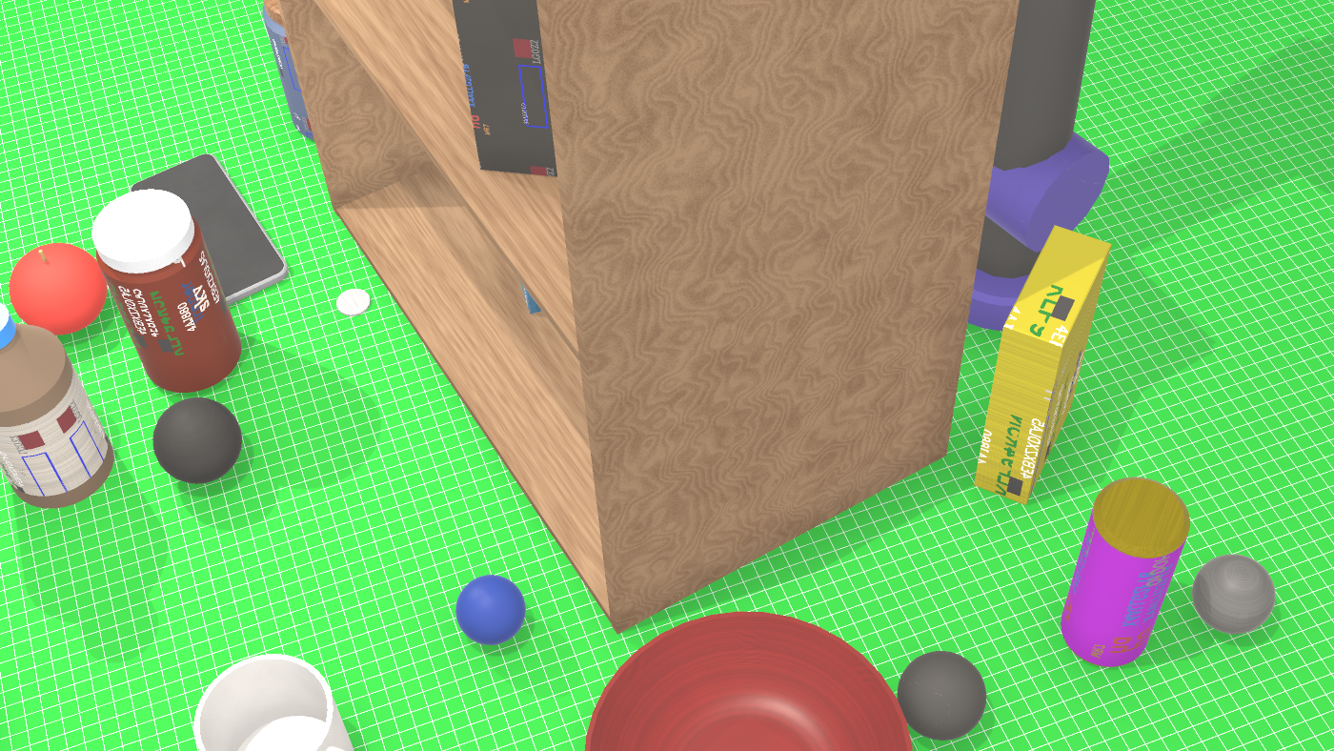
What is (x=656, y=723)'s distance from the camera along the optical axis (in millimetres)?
1045

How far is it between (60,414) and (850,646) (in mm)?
511

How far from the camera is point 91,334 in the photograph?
1256 mm

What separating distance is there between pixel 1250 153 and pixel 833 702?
1.860ft

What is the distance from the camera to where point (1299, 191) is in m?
1.30

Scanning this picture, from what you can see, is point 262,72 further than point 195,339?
Yes

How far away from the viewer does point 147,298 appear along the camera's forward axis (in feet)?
3.72

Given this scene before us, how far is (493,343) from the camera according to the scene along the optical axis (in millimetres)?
1229

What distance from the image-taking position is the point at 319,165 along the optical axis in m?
1.35

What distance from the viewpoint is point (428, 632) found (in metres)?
1.10

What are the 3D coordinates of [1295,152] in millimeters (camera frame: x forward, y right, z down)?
(1323, 470, -166)

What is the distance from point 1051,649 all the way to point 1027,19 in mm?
378

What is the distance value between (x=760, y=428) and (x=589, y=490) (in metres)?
0.18

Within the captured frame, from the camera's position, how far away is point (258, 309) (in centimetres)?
126.5

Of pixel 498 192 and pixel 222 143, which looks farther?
pixel 222 143

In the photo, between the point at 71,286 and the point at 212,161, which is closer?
the point at 71,286

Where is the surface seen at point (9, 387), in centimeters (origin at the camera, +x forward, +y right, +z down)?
(107.8, -40.1, 0.7)
